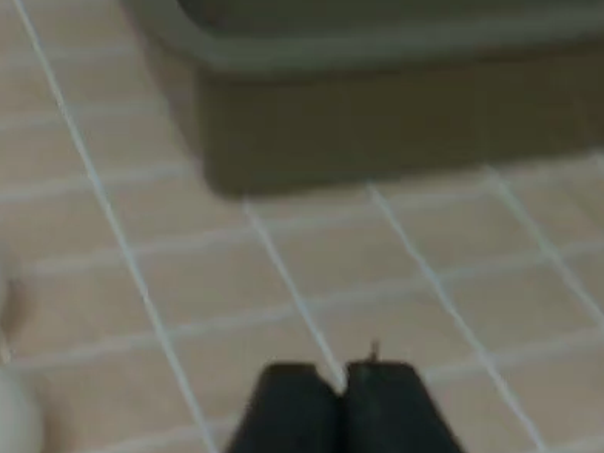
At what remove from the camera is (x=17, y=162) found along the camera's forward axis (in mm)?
487

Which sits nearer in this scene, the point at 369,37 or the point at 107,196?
the point at 369,37

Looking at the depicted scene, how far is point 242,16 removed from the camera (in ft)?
1.870

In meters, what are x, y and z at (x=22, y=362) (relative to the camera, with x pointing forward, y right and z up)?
(0.420, -0.083, -0.040)

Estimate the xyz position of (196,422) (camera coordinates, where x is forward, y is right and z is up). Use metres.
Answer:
(0.413, -0.031, -0.057)

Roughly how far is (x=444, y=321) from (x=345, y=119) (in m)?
0.074

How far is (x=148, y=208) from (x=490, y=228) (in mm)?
121

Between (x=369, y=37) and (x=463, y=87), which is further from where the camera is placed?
(x=463, y=87)

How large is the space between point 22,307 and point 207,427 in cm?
7.2

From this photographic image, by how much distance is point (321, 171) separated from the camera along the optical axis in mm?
487

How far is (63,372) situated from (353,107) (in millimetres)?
125

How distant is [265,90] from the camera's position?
43.1 cm

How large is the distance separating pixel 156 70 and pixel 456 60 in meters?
0.133

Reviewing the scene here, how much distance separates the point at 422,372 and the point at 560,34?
0.116 meters

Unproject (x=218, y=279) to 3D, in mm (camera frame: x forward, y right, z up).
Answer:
(458, -27, -17)

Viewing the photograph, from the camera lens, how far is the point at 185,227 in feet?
1.555

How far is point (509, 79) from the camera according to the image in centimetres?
47.0

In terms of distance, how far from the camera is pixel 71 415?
1.340ft

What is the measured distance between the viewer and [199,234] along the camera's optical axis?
18.55 inches

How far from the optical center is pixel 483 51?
44.4 cm
